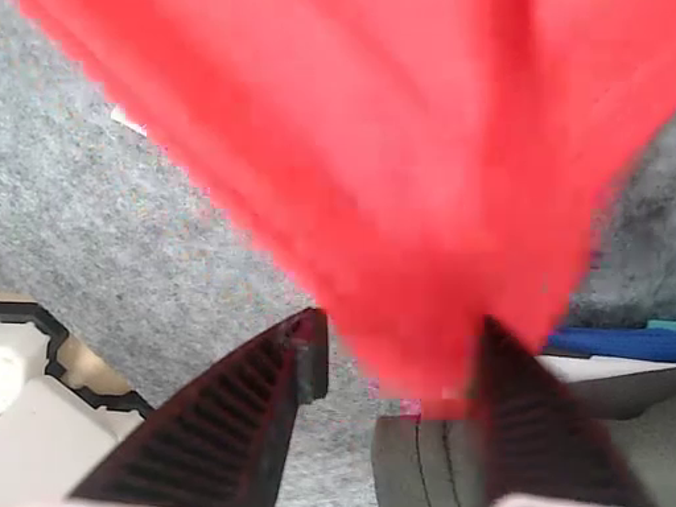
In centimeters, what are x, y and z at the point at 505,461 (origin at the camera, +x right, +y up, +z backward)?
(2.4, -3.0, -8.6)

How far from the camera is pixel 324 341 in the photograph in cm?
12.4

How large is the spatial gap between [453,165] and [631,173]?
47mm

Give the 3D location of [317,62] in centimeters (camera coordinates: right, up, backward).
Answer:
(-0.5, 4.9, -15.2)

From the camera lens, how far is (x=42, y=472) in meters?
0.218

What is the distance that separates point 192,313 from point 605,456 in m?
0.162

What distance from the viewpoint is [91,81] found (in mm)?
173

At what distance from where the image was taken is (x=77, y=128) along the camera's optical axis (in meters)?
0.184

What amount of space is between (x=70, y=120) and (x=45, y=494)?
0.128 m

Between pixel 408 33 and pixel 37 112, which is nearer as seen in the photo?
pixel 408 33

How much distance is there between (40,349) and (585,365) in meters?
0.200

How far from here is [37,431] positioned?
0.224m

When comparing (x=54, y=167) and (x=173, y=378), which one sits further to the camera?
(x=173, y=378)

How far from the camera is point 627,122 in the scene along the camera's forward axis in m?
0.141

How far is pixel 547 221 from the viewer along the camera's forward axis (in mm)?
152

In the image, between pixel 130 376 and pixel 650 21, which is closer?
pixel 650 21

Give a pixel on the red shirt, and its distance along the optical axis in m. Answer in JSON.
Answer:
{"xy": [371, 111], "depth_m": 0.155}

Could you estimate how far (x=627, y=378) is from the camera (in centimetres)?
14.6
